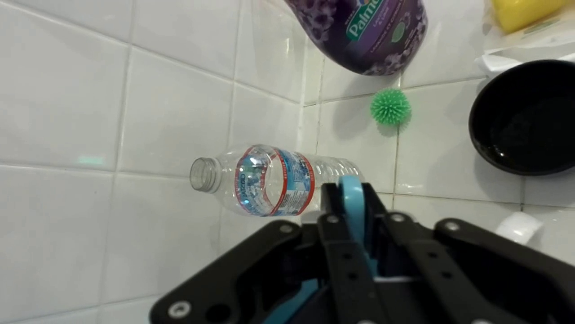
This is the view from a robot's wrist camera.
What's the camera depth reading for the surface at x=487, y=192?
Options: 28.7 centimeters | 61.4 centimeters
28.7 centimeters
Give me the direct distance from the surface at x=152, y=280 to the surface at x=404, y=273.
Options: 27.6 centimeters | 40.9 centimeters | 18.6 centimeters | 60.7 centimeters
27.6 centimeters
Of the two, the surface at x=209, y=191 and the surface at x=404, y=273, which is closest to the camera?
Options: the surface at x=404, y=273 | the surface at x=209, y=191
the surface at x=404, y=273
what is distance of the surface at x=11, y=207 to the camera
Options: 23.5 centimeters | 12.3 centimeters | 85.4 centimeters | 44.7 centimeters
23.5 centimeters
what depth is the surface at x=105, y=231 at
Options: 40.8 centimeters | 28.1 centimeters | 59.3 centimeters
28.1 centimeters
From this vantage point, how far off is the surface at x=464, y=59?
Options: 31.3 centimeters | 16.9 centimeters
31.3 centimeters
